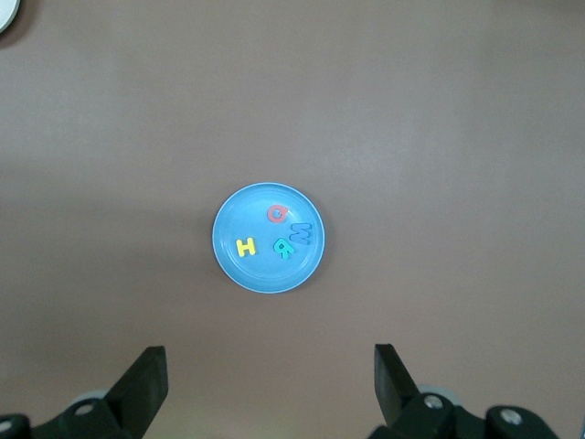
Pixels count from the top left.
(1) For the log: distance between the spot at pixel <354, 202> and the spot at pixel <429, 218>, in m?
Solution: 0.138m.
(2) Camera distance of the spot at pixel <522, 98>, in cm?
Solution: 60.6cm.
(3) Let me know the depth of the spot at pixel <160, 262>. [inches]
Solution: 25.9in.
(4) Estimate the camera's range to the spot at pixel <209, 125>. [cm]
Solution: 62.8cm.
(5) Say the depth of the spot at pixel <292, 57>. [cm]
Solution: 61.1cm.
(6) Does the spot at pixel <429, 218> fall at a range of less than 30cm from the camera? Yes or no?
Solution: No.
